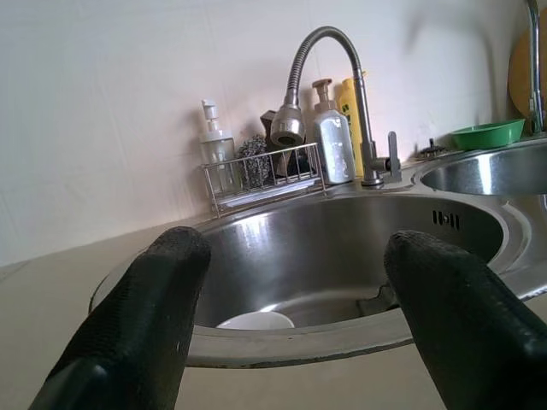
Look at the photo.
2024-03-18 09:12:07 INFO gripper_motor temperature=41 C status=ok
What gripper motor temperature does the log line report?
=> The log line reports a gripper motor temperature of 41 C.
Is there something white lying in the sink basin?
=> Yes, a white object is lying at the bottom of the basin.
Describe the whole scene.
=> Two black gripper fingers reach toward a round metal sink set in a pale countertop. Behind the sink are a flexible-necked faucet, a wire rack and some bottles against a white wall. A second basin with a green bowl beside it is at the right.
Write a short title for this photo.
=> Gripper facing a kitchen sink
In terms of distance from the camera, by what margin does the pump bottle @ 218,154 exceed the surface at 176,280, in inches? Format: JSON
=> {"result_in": 19.2}
